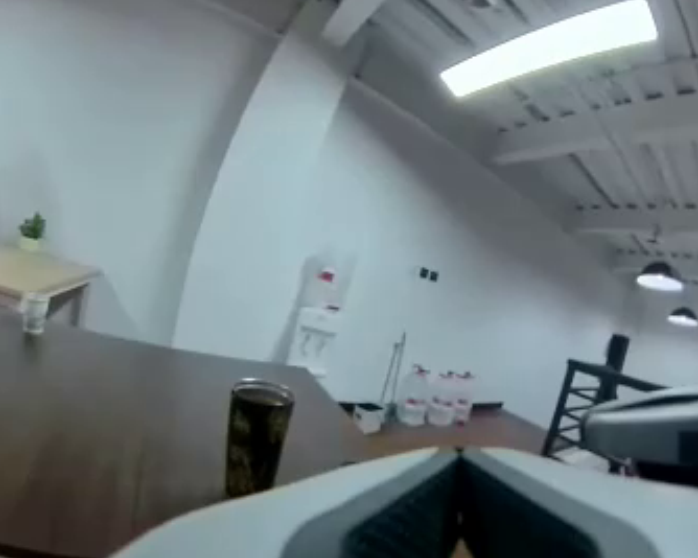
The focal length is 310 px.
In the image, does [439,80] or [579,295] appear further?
[579,295]

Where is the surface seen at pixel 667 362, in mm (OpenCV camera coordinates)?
(4506, 1220, 2959)

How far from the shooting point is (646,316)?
3383 mm

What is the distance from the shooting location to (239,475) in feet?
1.23

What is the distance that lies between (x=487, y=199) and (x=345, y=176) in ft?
4.73

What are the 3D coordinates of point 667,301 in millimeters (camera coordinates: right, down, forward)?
(4639, 304, 3131)

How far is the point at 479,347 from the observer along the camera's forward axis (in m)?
2.95

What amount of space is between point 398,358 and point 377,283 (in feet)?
2.27

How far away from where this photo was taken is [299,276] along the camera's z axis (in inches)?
90.79

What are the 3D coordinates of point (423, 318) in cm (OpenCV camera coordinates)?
(63.9, 35.0, 268.9)

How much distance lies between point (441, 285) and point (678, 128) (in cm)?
218.8

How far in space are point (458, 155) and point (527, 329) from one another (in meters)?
2.09

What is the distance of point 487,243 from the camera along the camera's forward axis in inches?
112.54

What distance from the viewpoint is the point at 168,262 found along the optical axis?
1.92 meters

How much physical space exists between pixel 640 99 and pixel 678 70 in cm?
38.8

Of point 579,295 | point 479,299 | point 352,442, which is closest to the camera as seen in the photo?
point 352,442

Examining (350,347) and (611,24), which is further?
(350,347)

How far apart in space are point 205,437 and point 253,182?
1.62 metres

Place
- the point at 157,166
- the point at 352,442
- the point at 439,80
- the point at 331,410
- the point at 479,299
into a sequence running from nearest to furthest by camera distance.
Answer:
the point at 352,442
the point at 331,410
the point at 157,166
the point at 439,80
the point at 479,299

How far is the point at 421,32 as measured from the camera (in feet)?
6.18

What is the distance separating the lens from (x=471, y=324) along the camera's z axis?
2878 mm

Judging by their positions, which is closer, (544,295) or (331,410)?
(331,410)

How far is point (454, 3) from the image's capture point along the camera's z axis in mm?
1527
